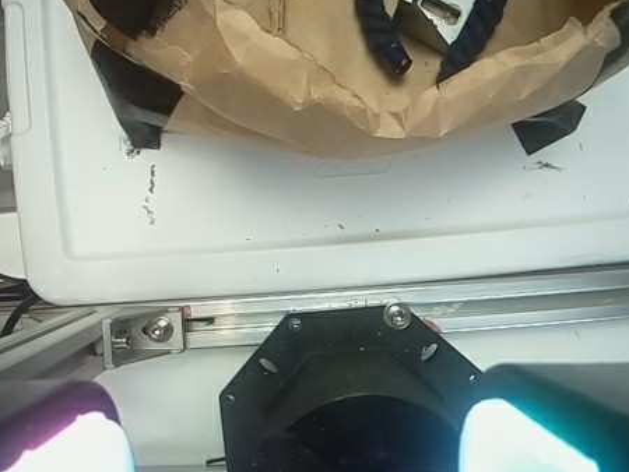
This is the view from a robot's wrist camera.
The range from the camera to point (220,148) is 28.0 cm.
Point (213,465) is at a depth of 27.3 cm.
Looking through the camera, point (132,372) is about 27.4 cm away.
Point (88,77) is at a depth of 27.6 cm.
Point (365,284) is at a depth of 28.1 cm.
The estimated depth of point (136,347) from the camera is 26.3 cm.
